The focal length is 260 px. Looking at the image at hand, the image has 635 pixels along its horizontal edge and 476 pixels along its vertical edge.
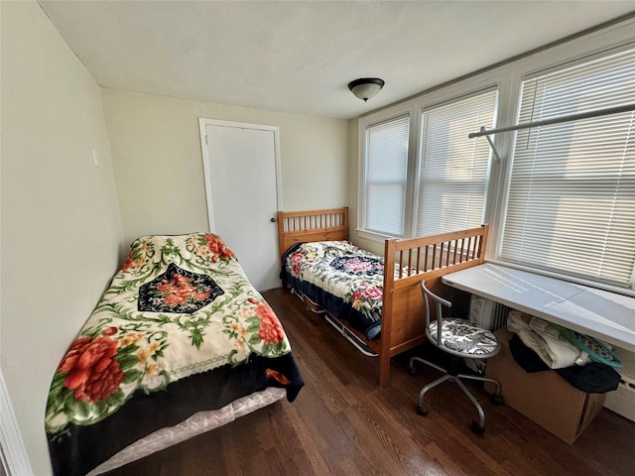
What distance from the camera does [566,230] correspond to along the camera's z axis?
1.69 meters

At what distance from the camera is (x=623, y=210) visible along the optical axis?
1.47 m

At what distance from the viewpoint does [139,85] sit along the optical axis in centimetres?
220

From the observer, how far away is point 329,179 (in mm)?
3488

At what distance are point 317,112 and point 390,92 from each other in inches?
36.8

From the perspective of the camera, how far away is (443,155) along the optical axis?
7.86 feet

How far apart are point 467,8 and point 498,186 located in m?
1.22

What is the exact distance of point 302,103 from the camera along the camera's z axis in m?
2.72

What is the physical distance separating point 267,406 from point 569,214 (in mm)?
2302

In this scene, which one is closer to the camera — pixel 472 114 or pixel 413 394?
pixel 413 394

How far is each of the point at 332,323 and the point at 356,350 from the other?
383 millimetres

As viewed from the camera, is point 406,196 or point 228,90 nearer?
point 228,90

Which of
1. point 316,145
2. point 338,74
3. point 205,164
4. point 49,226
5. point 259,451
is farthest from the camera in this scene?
point 316,145

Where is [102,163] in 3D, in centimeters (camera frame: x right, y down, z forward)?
(-170, -59, 203)

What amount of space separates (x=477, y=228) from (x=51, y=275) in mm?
2580

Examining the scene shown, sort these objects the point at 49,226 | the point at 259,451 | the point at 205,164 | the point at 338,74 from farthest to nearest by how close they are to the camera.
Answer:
the point at 205,164 > the point at 338,74 > the point at 259,451 > the point at 49,226

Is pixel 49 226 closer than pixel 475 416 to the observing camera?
Yes

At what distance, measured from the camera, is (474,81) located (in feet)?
6.73

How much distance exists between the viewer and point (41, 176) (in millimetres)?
1104

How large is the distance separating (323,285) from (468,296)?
1.22 meters

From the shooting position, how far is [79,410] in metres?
0.99

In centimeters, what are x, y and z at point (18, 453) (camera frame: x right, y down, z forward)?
(-86, 62, 74)

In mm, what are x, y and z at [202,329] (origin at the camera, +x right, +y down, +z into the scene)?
(-601, 481, 1349)
